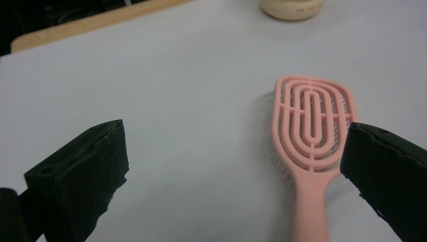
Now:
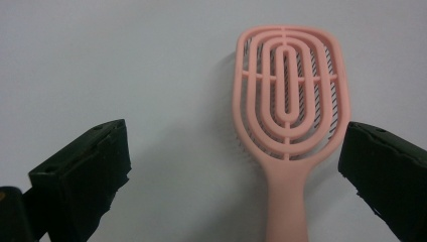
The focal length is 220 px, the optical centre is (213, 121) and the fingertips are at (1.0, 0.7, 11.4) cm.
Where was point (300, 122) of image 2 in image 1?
[322, 145]
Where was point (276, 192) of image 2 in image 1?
[303, 196]
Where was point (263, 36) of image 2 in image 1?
[294, 82]
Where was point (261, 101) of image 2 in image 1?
[293, 126]
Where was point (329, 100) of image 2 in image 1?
[345, 132]
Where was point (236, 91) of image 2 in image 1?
[275, 116]
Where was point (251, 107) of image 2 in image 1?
[285, 129]
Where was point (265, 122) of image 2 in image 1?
[296, 142]
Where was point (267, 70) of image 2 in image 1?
[298, 105]
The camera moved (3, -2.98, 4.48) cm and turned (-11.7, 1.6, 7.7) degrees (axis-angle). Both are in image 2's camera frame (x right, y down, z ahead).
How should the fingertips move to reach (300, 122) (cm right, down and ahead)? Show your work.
In image 1: (322, 145)
Lens distortion: small
With the camera's turn undone = (322, 145) rotated by (11.7, -1.6, -7.7) degrees = (314, 86)
Parallax in y = 86 - 122 = -36 px
Pixels from centre = 86 - 121 = -35 px
Depth = (focal length · move down - pixels from centre · move ahead) / parallax = (220 · (-2.98) - (-35) · 4.48) / (-36) = (-655.6 - (-156.8)) / (-36) = -498.8 / (-36) = 13.9 cm
Right of the camera = (x - centre x) · depth / focal length = (300 - 213) · 13.9 / 220 = 5.5 cm
Down from the camera = (y - centre y) · depth / focal length = (122 - 121) · 13.9 / 220 = 0.1 cm
Offset = (right, down, depth) - fingertips = (5.5, 0.1, 13.9) - (1.0, 0.7, 11.4) = (4.5, -0.6, 2.5) cm
Would closing now pinch that exact spot? no
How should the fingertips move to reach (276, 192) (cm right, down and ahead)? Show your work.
In image 1: (303, 196)
Lens distortion: small
With the camera's turn undone = (303, 196) rotated by (11.7, -1.6, -7.7) degrees = (298, 137)
Parallax in y = 137 - 192 = -55 px
Pixels from centre = 137 - 121 = 16 px
Depth = (focal length · move down - pixels from centre · move ahead) / parallax = (220 · (-2.98) - 16 · 4.48) / (-55) = (-655.6 - 71.68) / (-55) = -727.28 / (-55) = 13.2 cm
Right of the camera = (x - centre x) · depth / focal length = (276 - 213) · 13.2 / 220 = 3.8 cm
Down from the camera = (y - centre y) · depth / focal length = (192 - 121) · 13.2 / 220 = 4.3 cm
Offset = (right, down, depth) - fingertips = (3.8, 4.3, 13.2) - (1.0, 0.7, 11.4) = (2.8, 3.6, 1.8) cm
Would closing now pinch that exact spot? no
